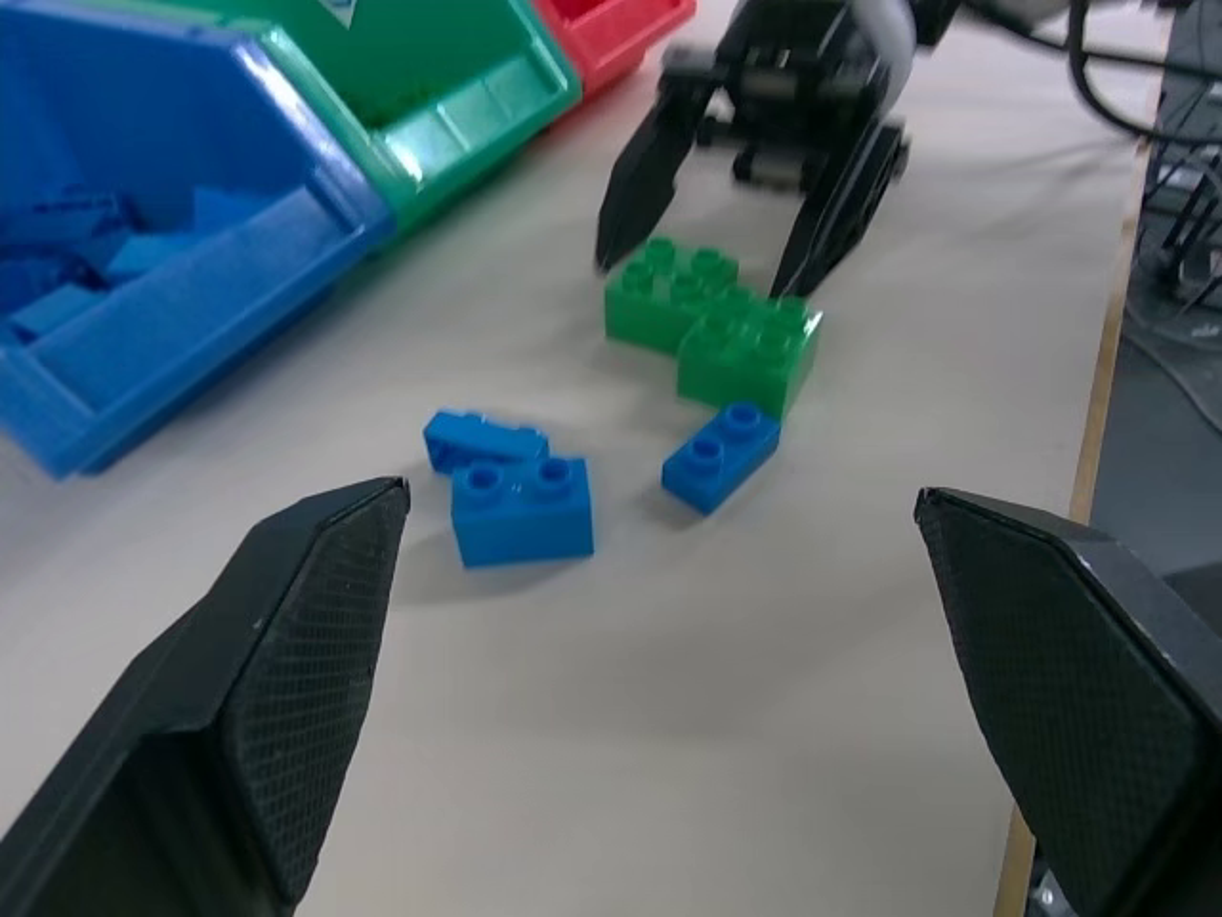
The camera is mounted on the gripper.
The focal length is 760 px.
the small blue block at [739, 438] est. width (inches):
0.6
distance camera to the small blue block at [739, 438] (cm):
19.0
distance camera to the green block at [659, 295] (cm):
22.7
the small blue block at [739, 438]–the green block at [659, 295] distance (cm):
6.0
